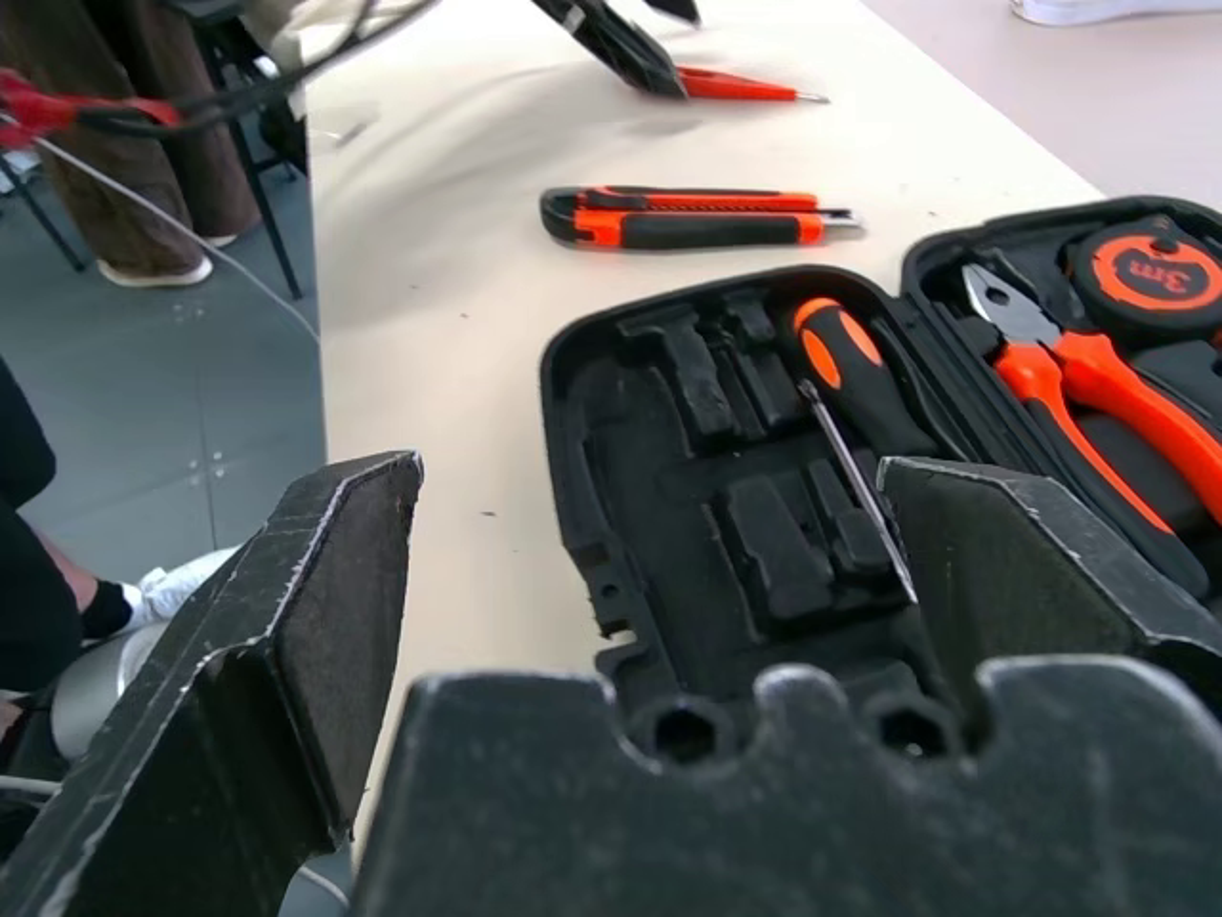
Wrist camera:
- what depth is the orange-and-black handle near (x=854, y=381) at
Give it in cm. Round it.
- ~27cm
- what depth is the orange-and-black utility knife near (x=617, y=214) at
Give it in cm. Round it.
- ~36cm
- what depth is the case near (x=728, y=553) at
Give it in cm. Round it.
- ~25cm
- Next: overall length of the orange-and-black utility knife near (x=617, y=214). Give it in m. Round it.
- ~0.15m
